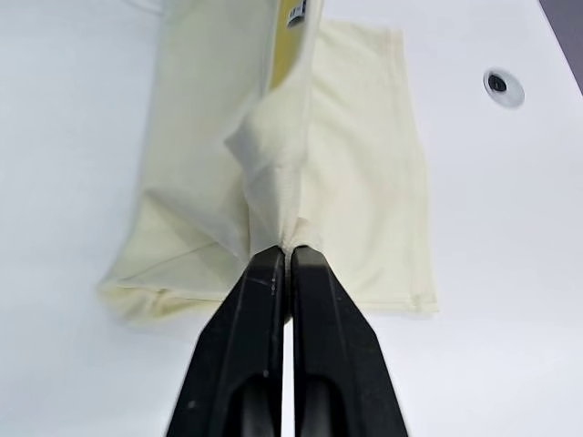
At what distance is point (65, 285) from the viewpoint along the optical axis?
0.624 feet

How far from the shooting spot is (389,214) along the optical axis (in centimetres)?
25.2

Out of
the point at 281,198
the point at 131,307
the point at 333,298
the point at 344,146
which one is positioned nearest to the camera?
the point at 333,298

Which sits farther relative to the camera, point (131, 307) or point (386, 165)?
point (386, 165)

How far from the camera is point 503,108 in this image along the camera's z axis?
0.996 feet

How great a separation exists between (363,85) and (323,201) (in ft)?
0.454

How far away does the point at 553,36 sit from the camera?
0.355 m

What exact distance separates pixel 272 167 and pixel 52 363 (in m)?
0.201

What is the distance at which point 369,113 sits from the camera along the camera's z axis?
27.7cm

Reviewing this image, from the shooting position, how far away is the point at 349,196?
0.832 ft

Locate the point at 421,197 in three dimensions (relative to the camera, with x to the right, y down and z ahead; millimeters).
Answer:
(124, -35, 262)

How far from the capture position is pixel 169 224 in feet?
0.676

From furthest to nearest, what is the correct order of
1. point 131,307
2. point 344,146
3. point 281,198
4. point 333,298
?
1. point 344,146
2. point 131,307
3. point 281,198
4. point 333,298

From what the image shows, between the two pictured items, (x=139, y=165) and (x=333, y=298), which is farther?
(x=139, y=165)

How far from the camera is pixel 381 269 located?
0.235 metres

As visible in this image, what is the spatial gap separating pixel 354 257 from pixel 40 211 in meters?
0.243

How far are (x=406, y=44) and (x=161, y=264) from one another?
34.0 centimetres

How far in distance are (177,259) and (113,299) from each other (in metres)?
0.049

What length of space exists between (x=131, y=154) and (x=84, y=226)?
6.6 cm

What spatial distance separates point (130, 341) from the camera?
0.616 feet

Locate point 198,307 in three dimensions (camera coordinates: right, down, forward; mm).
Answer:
(-64, 51, 193)

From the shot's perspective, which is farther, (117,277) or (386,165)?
(386,165)

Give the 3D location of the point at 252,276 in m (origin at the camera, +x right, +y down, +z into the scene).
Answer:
(-0.010, 0.011, 0.072)
